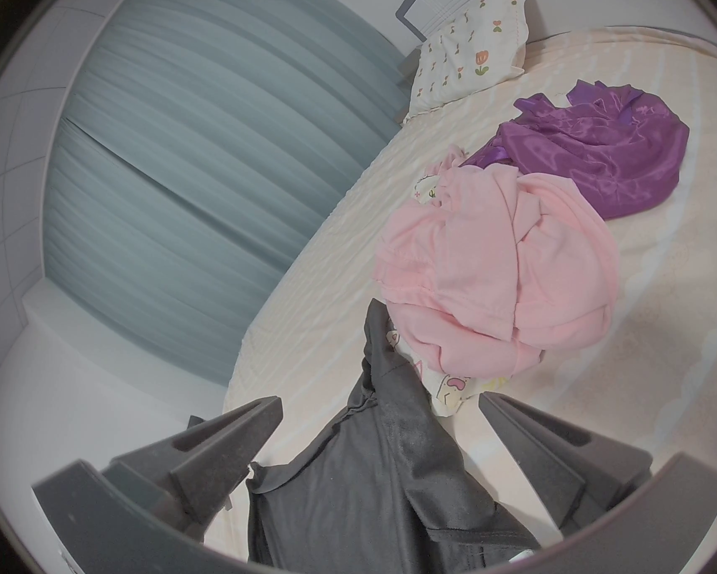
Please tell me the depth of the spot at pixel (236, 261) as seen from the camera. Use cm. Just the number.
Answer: 146.1
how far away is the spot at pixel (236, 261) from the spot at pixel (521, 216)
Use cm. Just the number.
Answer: 168.0
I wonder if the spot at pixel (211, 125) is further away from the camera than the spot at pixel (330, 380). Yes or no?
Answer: Yes
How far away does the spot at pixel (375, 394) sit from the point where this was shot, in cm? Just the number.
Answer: 21.1
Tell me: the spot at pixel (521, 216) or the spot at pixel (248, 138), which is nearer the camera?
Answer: spot at pixel (521, 216)
